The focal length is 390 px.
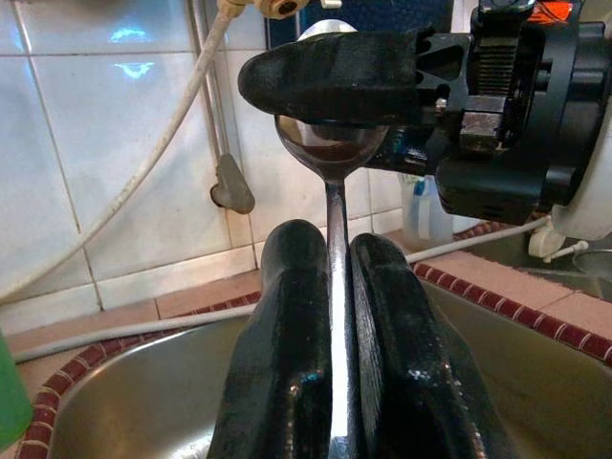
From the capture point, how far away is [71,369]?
344mm

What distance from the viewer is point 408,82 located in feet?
0.364

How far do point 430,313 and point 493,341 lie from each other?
377mm

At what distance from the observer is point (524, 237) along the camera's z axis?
0.624 meters

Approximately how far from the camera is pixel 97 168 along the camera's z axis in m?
0.407

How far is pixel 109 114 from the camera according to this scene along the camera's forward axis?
405 mm

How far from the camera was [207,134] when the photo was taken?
1.476 ft

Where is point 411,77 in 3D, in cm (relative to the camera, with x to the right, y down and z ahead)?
(3.0, -4.3, 11.1)

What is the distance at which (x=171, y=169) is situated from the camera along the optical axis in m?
0.442

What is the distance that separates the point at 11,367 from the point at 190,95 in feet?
0.853

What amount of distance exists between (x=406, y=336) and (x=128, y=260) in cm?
43.9

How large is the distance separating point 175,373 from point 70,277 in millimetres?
156

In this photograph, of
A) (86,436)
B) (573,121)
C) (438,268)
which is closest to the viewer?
(573,121)

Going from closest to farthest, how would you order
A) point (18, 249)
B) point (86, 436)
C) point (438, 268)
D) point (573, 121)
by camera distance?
1. point (573, 121)
2. point (86, 436)
3. point (18, 249)
4. point (438, 268)

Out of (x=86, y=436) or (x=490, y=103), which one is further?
(x=86, y=436)

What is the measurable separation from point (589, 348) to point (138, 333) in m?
0.409

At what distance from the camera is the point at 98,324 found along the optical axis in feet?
1.345

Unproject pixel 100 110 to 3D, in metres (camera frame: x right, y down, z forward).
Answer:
(-0.220, -0.123, 0.401)

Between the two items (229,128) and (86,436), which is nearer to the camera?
(86,436)

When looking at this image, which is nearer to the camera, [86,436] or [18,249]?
[86,436]

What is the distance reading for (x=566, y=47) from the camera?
107mm

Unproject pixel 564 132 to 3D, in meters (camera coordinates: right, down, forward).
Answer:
(0.073, -0.027, 0.108)

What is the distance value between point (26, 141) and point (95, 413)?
269 mm
